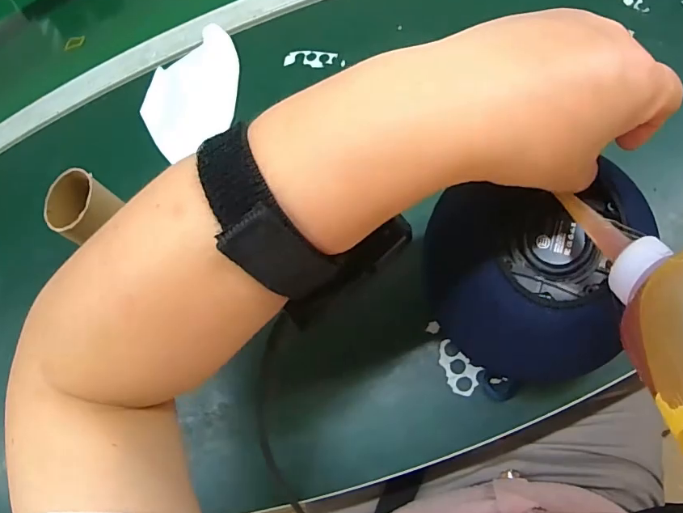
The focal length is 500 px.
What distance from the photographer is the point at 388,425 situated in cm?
30.7

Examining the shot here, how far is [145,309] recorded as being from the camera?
16.1 centimetres

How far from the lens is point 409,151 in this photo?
0.483 ft

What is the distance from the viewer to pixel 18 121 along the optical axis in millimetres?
460

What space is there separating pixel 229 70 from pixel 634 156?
34.3 cm

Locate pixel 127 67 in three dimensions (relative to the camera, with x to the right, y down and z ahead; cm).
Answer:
(-21.6, -17.8, 43.3)

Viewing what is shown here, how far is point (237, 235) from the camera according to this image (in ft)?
0.491

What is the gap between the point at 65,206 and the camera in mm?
301

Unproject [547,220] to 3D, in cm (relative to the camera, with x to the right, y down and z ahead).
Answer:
(10.1, -1.7, 23.1)

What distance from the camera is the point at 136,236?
0.538 ft

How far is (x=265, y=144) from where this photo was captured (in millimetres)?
158

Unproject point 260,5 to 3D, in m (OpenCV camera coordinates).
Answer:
(-0.084, -0.239, 0.433)

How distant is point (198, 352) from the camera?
17.8 centimetres

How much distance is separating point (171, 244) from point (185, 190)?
1.9 cm
